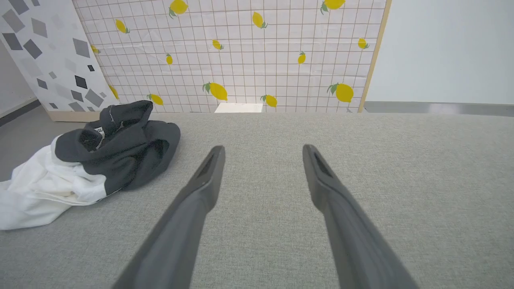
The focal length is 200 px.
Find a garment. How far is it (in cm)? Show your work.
Position in the image: (100, 160)
Edges: (70, 131), (98, 200)
Size in pixels = sqrt((98 - 70)^2 + (200 - 131)^2) = 74 px
Actual size: about 10.3 cm
Depth = focal length * actual size / size in pixels = 200 * 10.3 / 74 = 27.8 cm
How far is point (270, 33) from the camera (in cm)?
76.5
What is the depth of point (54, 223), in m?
0.247
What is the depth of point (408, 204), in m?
0.241
